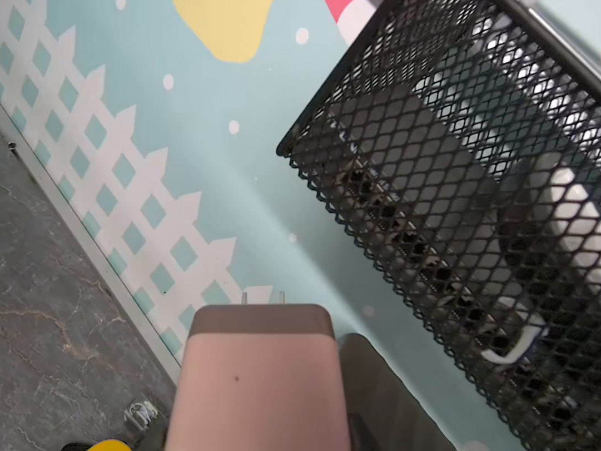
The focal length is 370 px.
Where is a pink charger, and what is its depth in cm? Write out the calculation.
Position in the image: (257, 437)
Endpoints: (172, 414), (346, 414)
Size in pixels = 346 - 172 = 174 px
Actual size: about 3.8 cm
Distance from the camera = focal length * actual size / size in pixels = 370 * 3.8 / 174 = 8.1 cm
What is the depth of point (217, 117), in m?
0.367
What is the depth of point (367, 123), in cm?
13.4
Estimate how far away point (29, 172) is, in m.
0.489
